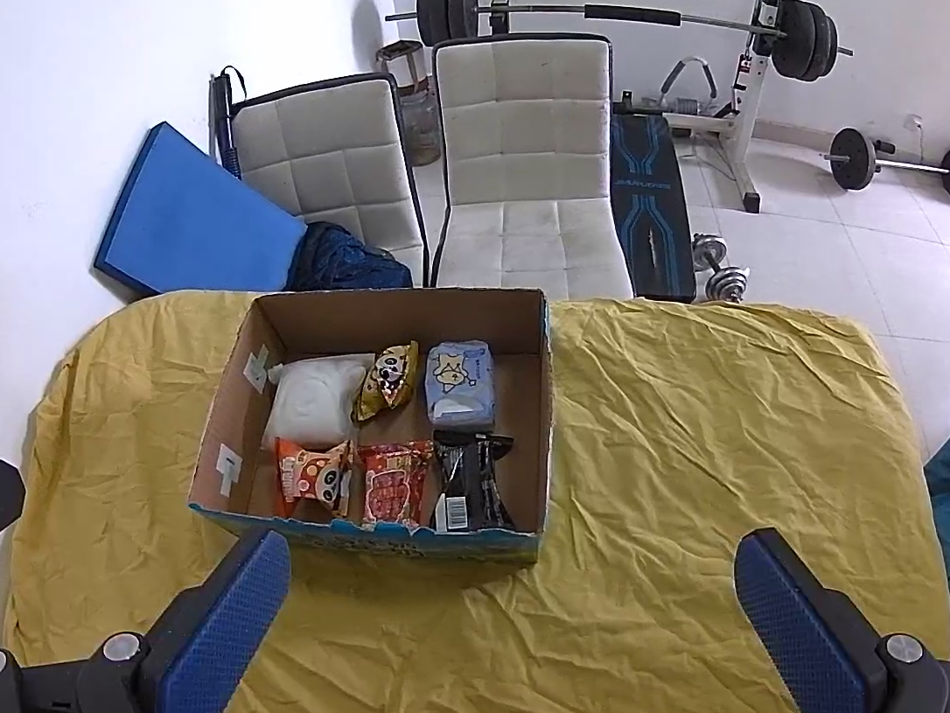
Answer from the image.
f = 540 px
Question: When pixel columns are numbered from the left, which object has the smaller column index, the orange packet near (310, 475) or the pale blue pack?
Answer: the orange packet

Question: Would pushing the pale blue pack toward the orange packet near (310, 475) send it rightward in this image?
Answer: no

